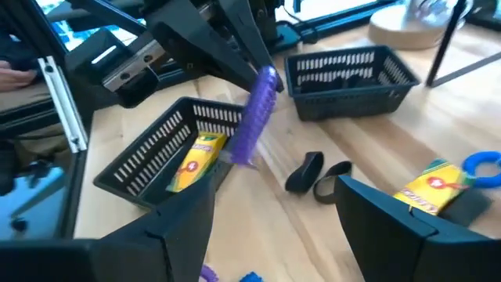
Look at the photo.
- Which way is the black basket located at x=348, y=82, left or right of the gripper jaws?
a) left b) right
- b
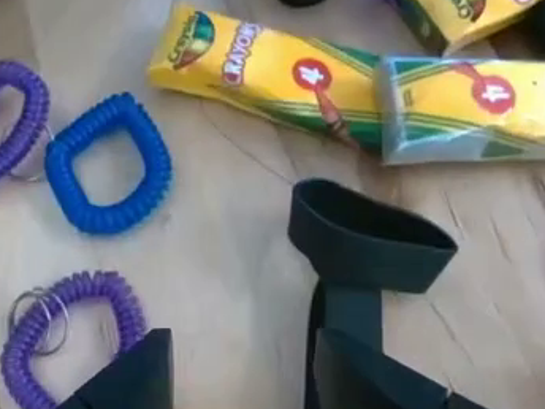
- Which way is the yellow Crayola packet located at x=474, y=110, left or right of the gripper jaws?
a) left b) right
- b
